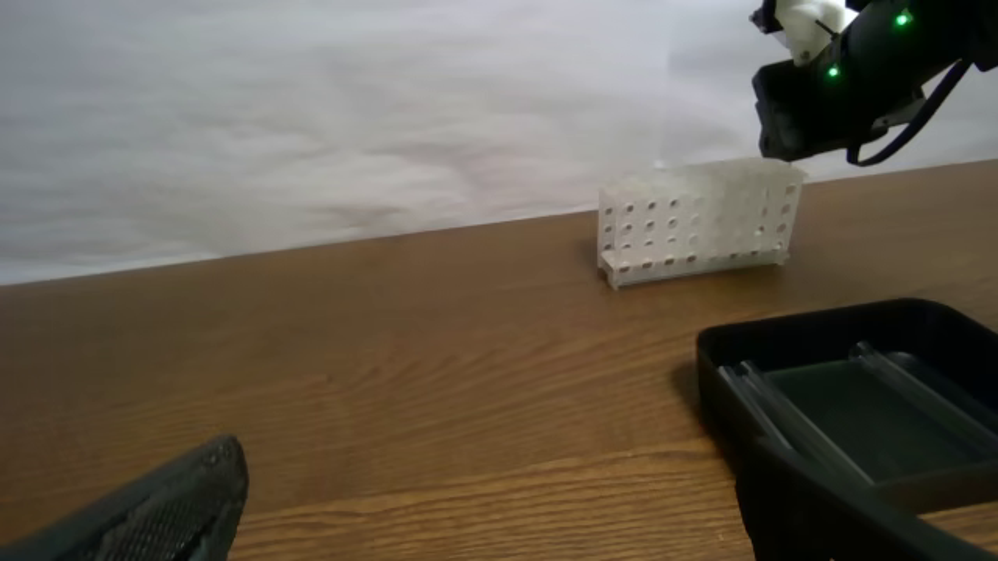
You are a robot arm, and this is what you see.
My fingers vs the white perforated rack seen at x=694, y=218: how far apart, left to right? Give it in inches. -> Right: 7.0 inches
How much does the wrist need to advance for the fingertips to be even with the white perforated rack? Give it in inches. -> 14.7 inches
